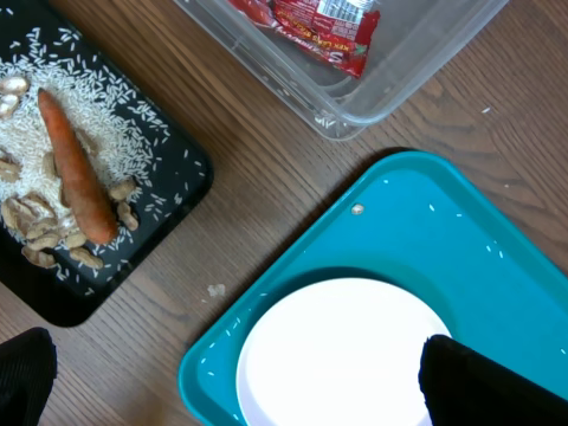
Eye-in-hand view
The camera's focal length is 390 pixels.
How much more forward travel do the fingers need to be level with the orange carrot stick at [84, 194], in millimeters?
Around 204 millimeters
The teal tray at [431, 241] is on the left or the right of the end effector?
Right
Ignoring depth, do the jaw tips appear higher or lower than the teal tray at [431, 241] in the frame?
Lower
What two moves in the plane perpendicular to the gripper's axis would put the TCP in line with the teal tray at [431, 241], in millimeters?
Right: 159 millimeters, then down: 88 millimeters
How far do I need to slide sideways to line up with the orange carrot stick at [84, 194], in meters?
Left: 0.121 meters
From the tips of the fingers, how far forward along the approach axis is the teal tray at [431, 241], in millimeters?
Around 205 millimeters
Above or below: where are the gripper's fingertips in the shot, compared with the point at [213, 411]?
Above
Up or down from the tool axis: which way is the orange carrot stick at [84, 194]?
Down
